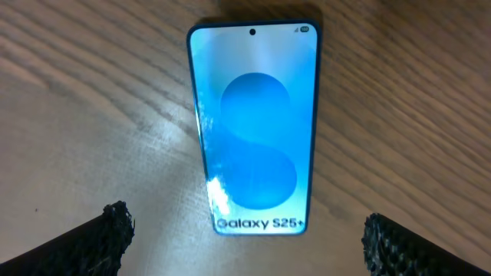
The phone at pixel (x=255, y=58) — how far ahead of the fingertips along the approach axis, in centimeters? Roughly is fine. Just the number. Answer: 8
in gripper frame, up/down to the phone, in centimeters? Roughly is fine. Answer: up: 5
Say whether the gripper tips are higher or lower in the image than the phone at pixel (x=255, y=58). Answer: lower
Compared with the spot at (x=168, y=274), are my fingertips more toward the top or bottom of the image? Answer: top
